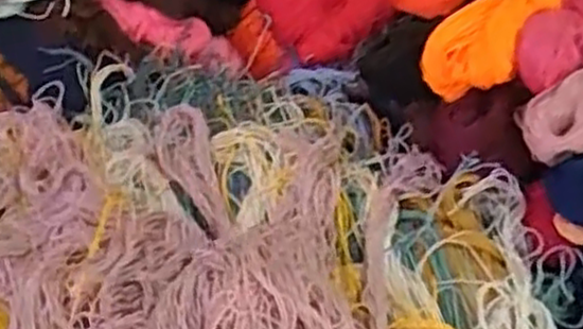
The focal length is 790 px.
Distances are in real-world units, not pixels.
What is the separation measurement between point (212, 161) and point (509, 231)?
0.254 metres

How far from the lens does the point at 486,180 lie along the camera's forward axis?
2.070 ft

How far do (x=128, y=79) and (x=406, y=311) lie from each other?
348 millimetres

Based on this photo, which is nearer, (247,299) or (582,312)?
(247,299)

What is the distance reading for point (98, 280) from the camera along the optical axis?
600mm

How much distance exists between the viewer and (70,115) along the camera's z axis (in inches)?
27.78

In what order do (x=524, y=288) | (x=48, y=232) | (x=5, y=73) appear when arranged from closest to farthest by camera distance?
(x=524, y=288), (x=48, y=232), (x=5, y=73)

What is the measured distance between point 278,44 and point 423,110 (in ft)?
0.667

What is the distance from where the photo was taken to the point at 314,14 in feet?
2.562

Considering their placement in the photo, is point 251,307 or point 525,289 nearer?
point 251,307

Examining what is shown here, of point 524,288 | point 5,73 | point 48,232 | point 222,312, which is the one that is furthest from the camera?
point 5,73

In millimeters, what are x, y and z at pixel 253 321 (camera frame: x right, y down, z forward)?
(-25, 103, 529)

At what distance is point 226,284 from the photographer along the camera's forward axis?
53.9 centimetres

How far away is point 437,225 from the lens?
61.6 centimetres

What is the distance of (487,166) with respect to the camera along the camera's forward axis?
0.629m

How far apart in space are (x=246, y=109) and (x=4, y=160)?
0.220 m

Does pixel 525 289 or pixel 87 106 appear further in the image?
pixel 87 106

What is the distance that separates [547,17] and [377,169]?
7.10 inches

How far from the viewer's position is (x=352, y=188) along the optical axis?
0.667m

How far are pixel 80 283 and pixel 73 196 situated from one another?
3.77 inches

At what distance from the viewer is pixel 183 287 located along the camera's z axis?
557mm

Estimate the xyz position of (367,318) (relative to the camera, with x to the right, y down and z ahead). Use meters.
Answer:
(0.053, 0.110, 0.581)

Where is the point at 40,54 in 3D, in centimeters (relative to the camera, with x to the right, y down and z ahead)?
(-23.2, -10.1, 71.1)
